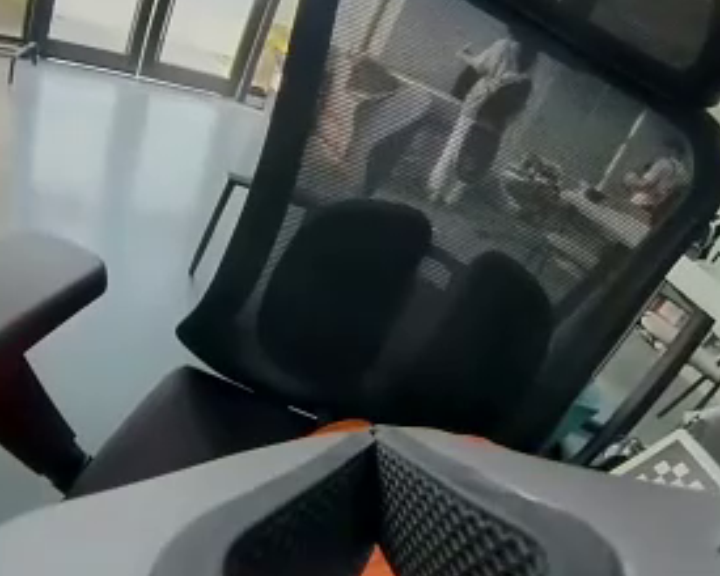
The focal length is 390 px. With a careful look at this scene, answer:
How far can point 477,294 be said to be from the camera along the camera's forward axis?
0.418 m

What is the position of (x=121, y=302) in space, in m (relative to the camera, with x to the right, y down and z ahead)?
(-0.731, 0.060, 1.132)

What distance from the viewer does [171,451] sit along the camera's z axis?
0.426m

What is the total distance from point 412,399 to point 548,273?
0.716 feet

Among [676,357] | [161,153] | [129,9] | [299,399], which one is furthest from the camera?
[129,9]

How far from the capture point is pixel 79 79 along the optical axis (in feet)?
6.953

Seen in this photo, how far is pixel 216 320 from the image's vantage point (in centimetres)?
46.1

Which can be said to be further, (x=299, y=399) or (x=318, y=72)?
(x=299, y=399)

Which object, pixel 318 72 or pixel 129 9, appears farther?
pixel 129 9

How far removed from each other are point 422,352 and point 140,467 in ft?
1.098

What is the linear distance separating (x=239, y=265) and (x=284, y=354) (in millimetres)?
124

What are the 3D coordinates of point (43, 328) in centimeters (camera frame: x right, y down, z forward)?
(-19.5, 3.1, 21.1)

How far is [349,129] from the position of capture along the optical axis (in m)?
0.378

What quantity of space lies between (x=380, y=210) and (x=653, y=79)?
1.072 feet

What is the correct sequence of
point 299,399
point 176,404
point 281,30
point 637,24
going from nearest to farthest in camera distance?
point 637,24 → point 176,404 → point 299,399 → point 281,30

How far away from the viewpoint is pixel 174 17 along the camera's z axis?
2344 mm

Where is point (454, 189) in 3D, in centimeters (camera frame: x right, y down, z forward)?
(9.7, -10.0, 38.9)

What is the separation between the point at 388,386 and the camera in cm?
47.6

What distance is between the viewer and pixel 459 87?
1.179 ft

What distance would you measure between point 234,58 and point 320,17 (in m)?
3.059

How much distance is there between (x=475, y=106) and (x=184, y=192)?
1.664 metres

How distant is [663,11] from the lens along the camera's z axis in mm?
279
